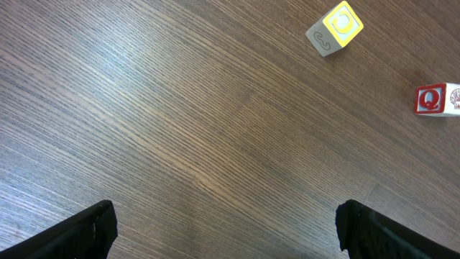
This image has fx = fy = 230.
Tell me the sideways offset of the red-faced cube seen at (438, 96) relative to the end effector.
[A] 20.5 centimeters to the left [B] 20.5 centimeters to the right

[B] 20.5 centimeters to the right

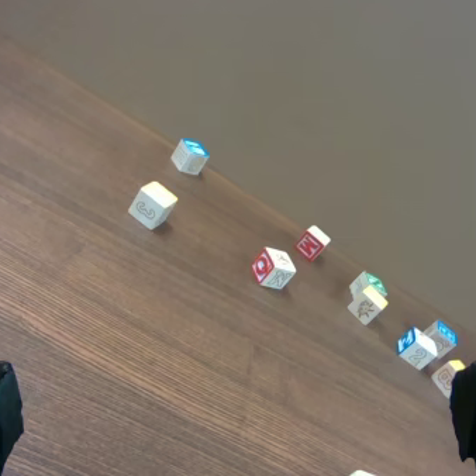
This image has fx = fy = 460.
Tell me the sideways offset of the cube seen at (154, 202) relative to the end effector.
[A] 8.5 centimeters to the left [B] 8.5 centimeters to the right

[A] 8.5 centimeters to the left

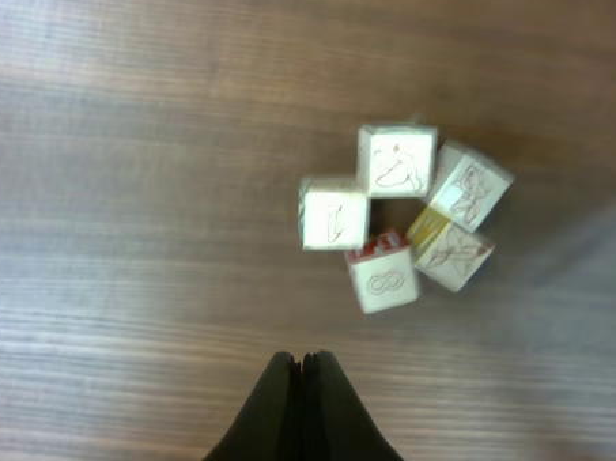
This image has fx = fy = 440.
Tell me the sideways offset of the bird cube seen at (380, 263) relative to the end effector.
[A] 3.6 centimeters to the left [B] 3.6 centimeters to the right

[B] 3.6 centimeters to the right

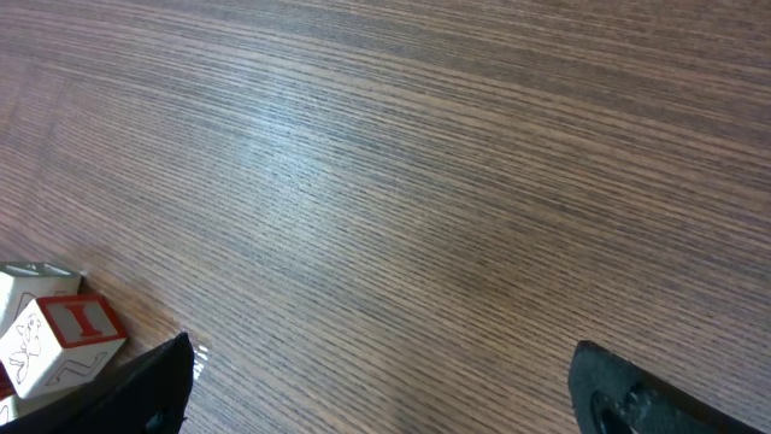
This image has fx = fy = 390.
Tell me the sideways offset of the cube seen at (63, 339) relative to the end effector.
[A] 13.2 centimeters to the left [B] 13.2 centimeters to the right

[A] 13.2 centimeters to the left

